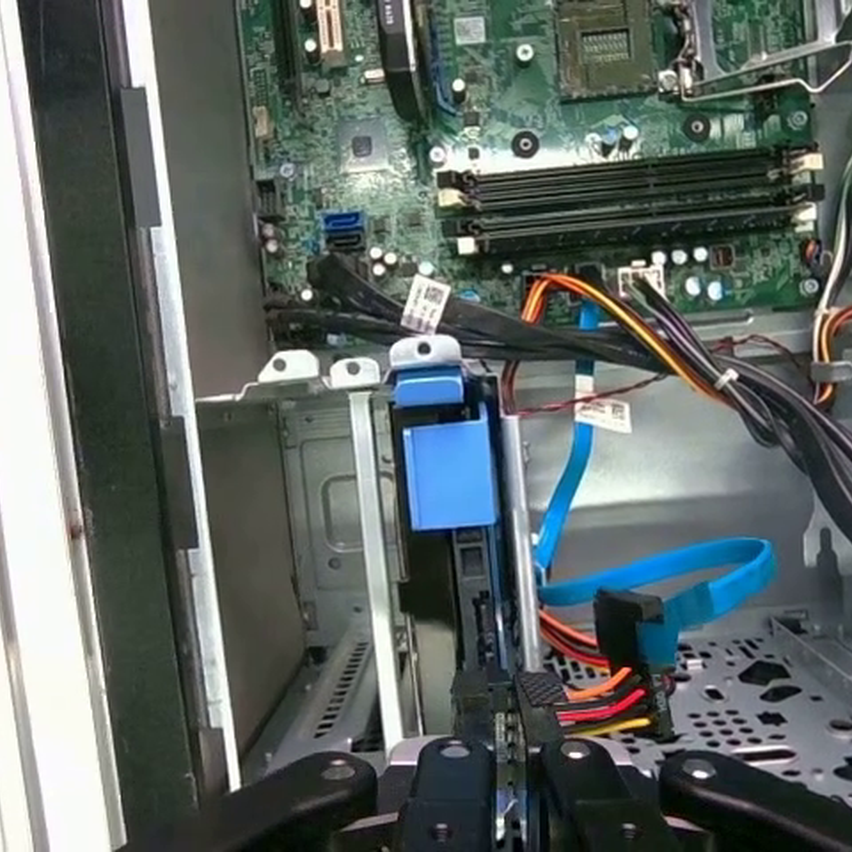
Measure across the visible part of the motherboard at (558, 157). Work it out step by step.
Physical size ≈ 24.1 cm
Edges: (252, 157), (819, 157)
Apparent size = 819 - 252 = 567 px
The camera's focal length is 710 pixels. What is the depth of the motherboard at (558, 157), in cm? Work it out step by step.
Depth = focal length × physical size / apparent size = 710 × 24.1 / 567 = 30.2 cm
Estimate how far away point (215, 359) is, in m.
0.23
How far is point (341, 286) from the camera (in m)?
0.26
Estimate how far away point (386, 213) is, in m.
0.31
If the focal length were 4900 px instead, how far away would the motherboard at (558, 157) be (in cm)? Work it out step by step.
Depth = focal length × physical size / apparent size = 4900 × 24.1 / 567 = 208.3 cm
